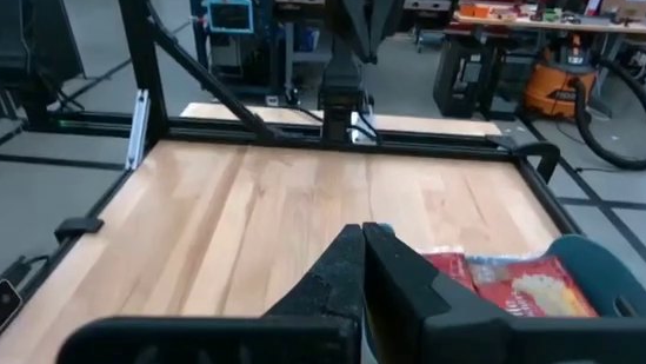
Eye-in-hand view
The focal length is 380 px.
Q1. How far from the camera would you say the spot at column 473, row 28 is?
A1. about 113.6 inches

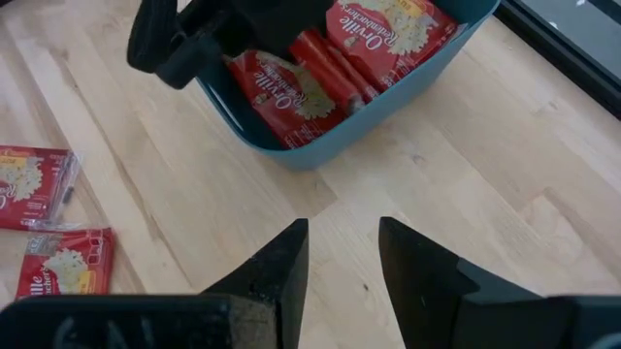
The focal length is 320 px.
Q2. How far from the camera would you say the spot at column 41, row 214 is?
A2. about 14.8 inches

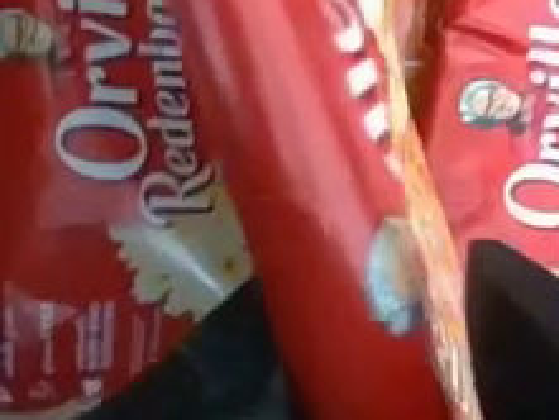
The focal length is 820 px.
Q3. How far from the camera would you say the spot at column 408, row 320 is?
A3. about 3.2 inches

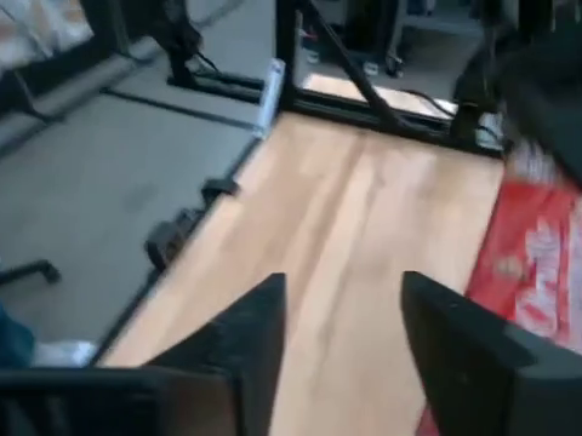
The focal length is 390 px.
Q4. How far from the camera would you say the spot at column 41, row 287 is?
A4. about 58.2 inches

